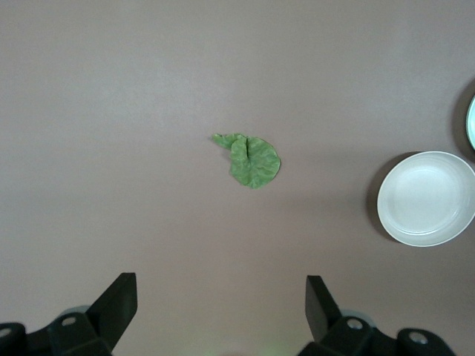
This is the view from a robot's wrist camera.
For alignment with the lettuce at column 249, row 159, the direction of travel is right.
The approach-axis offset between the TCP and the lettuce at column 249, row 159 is 43.6cm.
